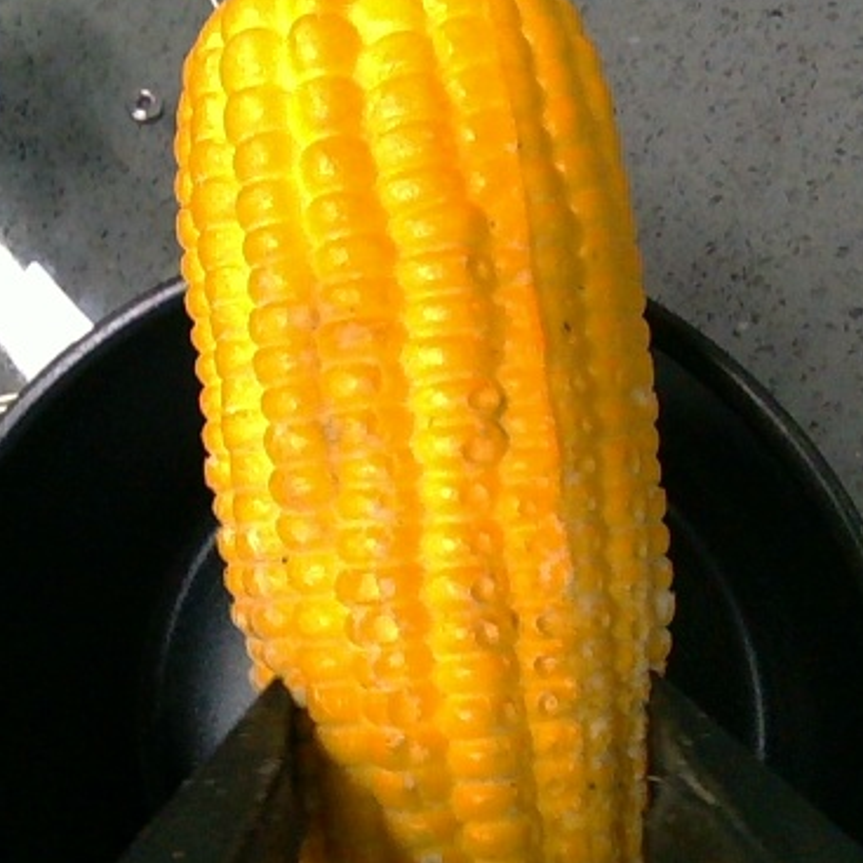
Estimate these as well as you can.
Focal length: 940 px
From the wrist camera view, how far is the corn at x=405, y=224 from the fingertips, in centimeters? Answer in JSON.
Answer:
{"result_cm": 4.9}
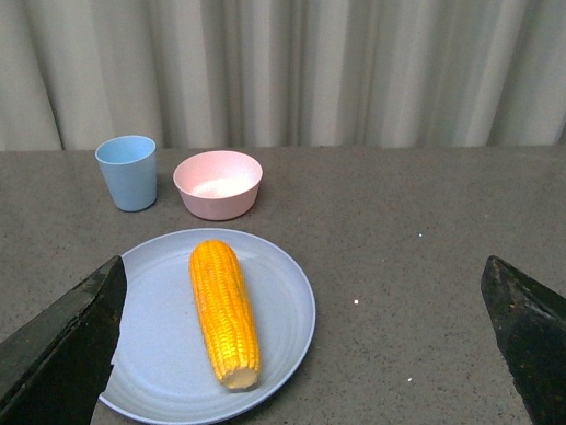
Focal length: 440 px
From the wrist camera view, how far is the plate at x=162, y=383 from the fingertips, in centimeters? Answer in JSON.
Answer:
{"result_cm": 32.1}
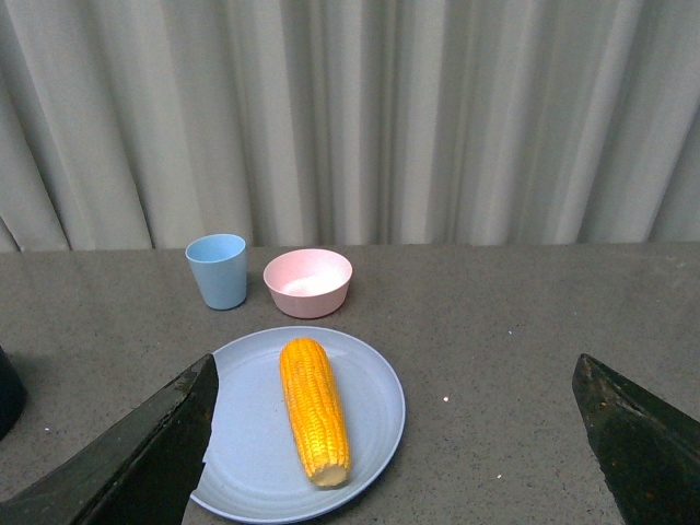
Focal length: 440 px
From the wrist camera view, how far is the corn from the fingertips, in centimeters? Answer in JSON.
Answer:
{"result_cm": 30.6}
